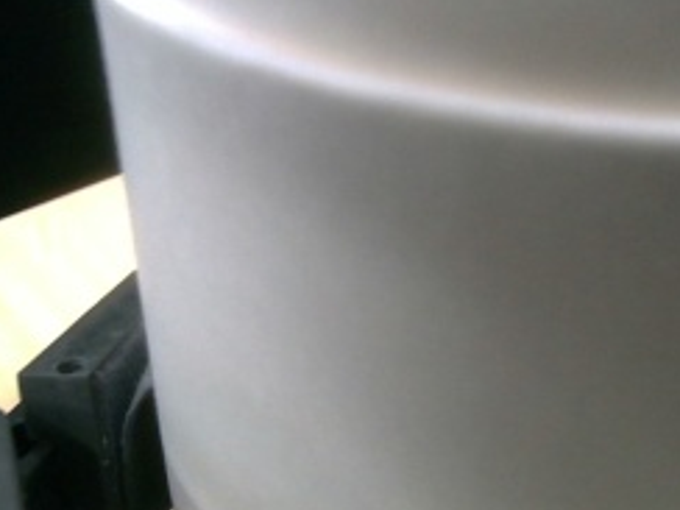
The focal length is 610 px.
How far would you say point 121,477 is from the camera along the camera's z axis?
73 millimetres

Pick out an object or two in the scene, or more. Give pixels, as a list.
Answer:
- cup (544, 268)

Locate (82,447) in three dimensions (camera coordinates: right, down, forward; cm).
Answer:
(-2.9, 2.2, 7.1)

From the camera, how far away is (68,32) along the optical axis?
2.337ft

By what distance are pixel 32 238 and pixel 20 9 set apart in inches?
11.26

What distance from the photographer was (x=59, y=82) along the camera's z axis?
2.383ft

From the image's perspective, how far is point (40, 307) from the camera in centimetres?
48.5

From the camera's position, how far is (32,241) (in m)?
0.557

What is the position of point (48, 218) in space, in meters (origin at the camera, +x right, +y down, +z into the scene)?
(-0.266, -0.034, 0.583)

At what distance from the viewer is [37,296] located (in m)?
0.495

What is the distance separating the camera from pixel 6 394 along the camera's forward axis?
41.7cm

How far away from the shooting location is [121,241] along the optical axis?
0.553 meters
